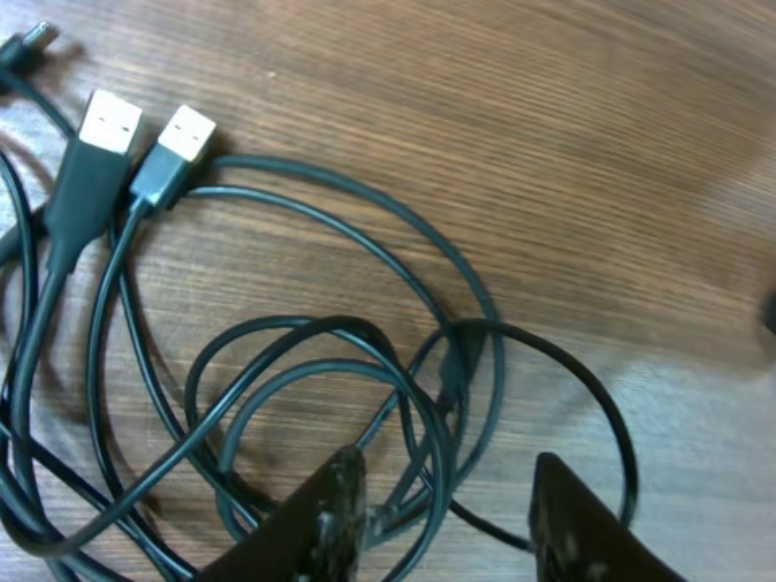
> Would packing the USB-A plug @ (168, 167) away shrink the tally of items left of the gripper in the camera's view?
Yes
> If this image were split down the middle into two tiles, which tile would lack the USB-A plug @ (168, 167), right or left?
Right
